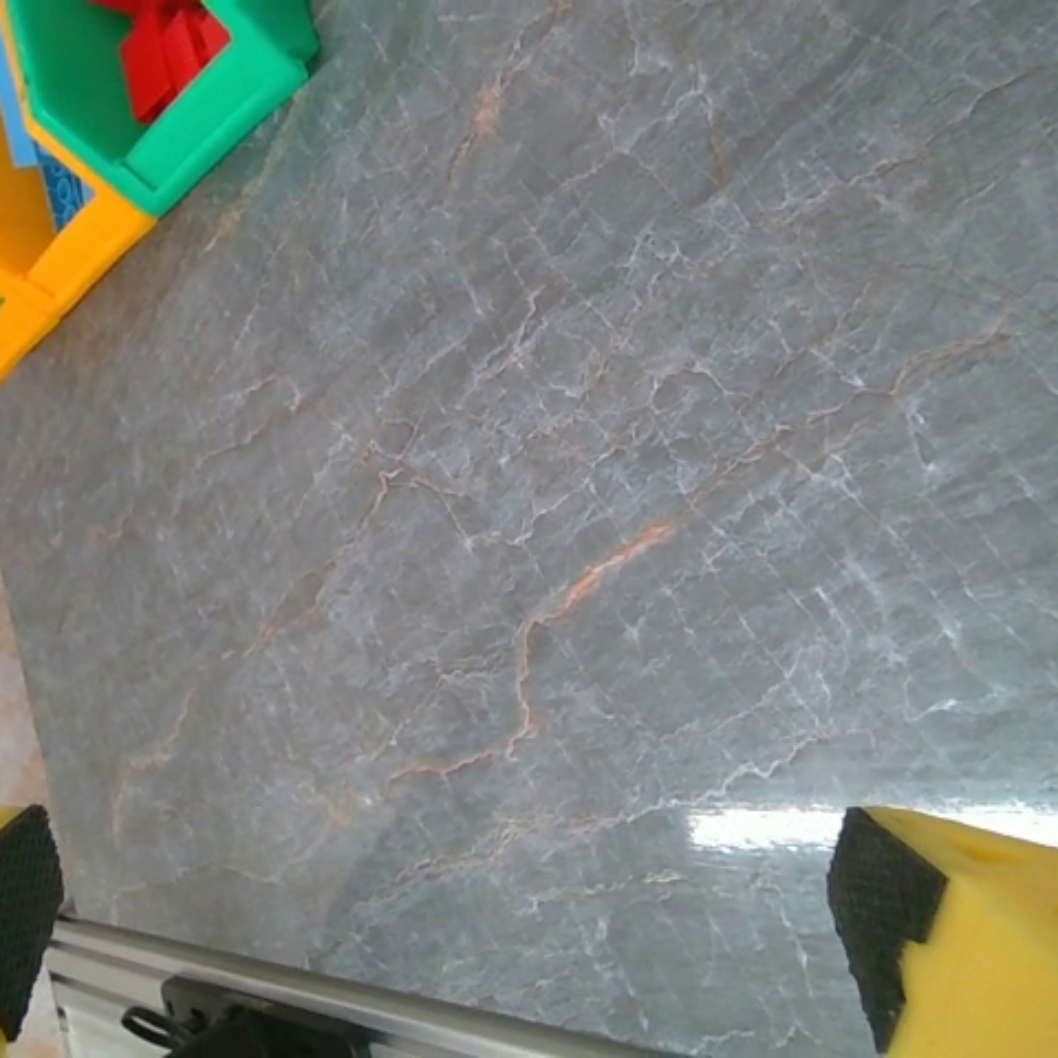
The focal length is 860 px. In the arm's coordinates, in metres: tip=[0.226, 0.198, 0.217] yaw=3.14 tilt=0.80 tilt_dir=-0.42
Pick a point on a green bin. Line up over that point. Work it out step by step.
Green bin: pixel (153, 164)
Spot straight below the gripper: (941, 562)
Gap right in the image ≈ -0.323 m
Gap up in the image ≈ 0.151 m
Image right, in the arm's axes = (cos(yaw), sin(yaw)) = (cos(3.14), sin(3.14)) = (-1.000, 0.002)
Image up, in the arm's axes = (-sin(yaw), cos(yaw)) = (-0.002, -1.000)
Move = gap right × image right + gap up × image up = -0.323 × (-1.000, 0.002) + 0.151 × (-0.002, -1.000) = (0.323, -0.152) m
Target = tip + move = (0.226, 0.198) + (0.323, -0.152) = (0.549, 0.046) m
Length of the move = √(0.323² + (-0.152)²) = 0.357 m
Lined up before moving (within 0.02 m)? 0.357 ≥ 0.02, so no
